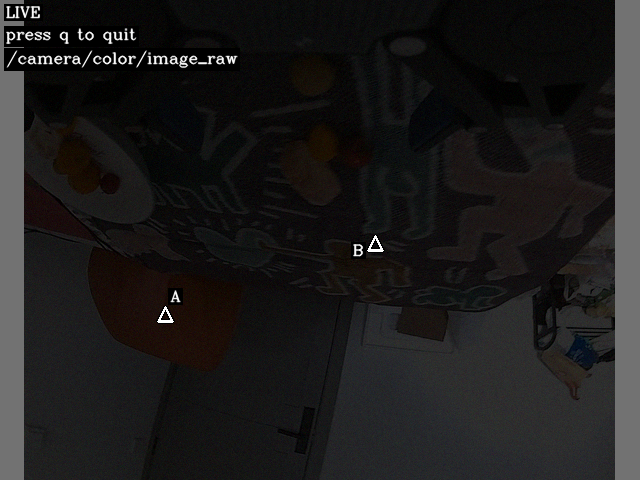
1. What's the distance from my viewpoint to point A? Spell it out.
Eighty-four centimetres
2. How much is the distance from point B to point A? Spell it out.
Sixty-eight centimetres
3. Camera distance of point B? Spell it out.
Thirty-seven centimetres
